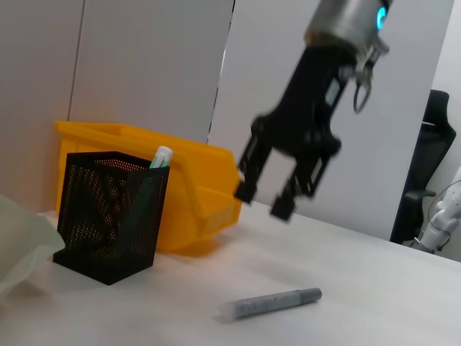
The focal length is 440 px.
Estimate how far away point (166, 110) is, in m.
0.775
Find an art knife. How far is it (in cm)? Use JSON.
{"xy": [270, 304], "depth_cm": 41.5}
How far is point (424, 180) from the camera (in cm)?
246.1
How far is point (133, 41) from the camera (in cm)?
64.8
